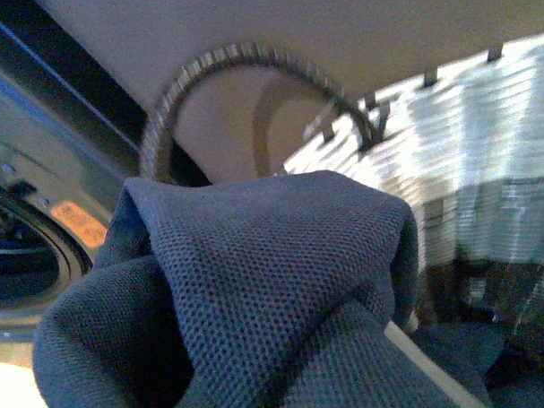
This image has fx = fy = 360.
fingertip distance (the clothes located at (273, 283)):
1.7 in
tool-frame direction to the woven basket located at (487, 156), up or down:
down
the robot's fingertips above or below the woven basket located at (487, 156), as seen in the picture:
below
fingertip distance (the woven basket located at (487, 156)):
8.6 in
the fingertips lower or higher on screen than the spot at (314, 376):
higher
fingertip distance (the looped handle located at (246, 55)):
4.7 in
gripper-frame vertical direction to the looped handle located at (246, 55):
up
